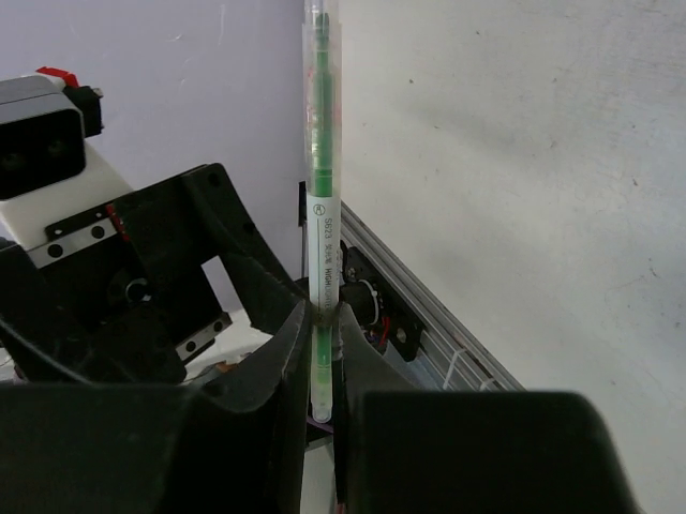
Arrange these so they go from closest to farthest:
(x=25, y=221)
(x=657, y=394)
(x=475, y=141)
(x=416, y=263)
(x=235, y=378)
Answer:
1. (x=235, y=378)
2. (x=25, y=221)
3. (x=657, y=394)
4. (x=475, y=141)
5. (x=416, y=263)

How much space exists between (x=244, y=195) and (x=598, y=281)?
2.038 ft

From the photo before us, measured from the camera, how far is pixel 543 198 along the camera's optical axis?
324mm

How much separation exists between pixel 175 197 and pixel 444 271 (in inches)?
12.21

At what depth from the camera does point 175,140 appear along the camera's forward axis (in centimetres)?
67.6

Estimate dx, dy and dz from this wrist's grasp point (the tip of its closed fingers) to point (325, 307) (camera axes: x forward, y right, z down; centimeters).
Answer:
(-0.5, 0.0, -0.1)

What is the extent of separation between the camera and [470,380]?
0.45 meters

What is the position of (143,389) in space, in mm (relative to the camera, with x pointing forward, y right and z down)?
(34, -16, 10)

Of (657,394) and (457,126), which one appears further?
(457,126)

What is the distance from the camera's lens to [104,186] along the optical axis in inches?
8.40

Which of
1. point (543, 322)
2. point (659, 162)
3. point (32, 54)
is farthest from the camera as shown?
point (32, 54)

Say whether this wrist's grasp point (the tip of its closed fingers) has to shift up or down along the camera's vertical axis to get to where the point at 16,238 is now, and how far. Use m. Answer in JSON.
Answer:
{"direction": "up", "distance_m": 0.028}

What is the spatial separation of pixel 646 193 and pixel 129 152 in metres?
0.67

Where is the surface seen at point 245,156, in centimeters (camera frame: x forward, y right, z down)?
(74.0, -17.2, -18.8)

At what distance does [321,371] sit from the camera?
6.06 inches

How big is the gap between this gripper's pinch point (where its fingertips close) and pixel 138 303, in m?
0.12

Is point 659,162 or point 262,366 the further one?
point 659,162

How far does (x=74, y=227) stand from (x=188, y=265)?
0.06 m

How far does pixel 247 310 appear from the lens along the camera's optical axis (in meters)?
0.25

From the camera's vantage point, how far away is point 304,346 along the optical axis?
12.1 centimetres

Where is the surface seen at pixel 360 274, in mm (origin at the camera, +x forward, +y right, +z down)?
(631, 26, 17)

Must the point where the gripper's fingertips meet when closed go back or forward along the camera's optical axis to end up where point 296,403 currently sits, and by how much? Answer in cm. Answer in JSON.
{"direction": "back", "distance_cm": 4.3}

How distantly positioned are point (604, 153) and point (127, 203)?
0.956 ft

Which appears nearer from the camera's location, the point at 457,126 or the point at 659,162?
the point at 659,162

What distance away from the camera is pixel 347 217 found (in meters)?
0.66

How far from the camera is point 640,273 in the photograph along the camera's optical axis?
26.6 cm

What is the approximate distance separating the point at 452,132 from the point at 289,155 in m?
0.43
